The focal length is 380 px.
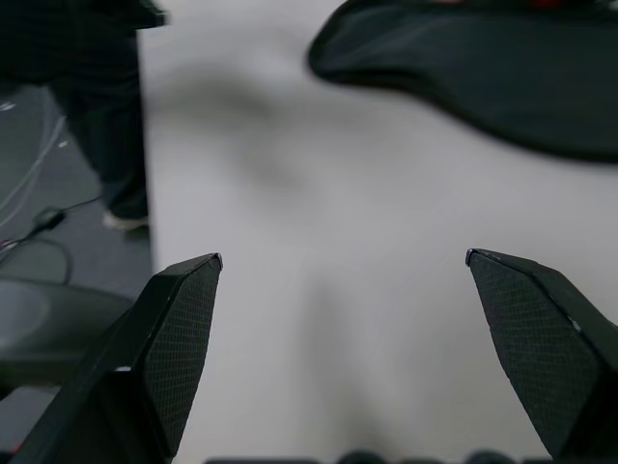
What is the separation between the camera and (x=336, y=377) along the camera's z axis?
0.139 m

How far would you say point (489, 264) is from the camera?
0.093 m

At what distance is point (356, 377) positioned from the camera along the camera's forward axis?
0.137m

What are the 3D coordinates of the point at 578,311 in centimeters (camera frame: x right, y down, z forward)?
(4.9, 1.4, 6.7)

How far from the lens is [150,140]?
254mm

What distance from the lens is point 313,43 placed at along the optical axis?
292mm

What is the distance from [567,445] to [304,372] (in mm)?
90

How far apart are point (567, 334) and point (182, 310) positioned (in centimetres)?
6.9

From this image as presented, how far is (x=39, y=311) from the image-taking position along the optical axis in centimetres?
34.7

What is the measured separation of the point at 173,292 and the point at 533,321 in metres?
0.070

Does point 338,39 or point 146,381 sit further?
point 338,39

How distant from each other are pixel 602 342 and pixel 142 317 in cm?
7.7

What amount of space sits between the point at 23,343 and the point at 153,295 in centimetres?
34.8

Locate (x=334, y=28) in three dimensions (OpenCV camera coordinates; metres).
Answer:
(0.024, -0.157, 0.292)

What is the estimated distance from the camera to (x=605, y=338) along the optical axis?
61 millimetres

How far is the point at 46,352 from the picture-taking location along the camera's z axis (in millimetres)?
331

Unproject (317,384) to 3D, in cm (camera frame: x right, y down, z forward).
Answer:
(0.5, 5.6, 13.9)

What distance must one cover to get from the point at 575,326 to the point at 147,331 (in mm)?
72

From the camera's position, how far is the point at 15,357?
1.075 feet

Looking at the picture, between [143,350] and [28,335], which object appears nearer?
[143,350]

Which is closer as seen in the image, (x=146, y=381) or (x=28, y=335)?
(x=146, y=381)
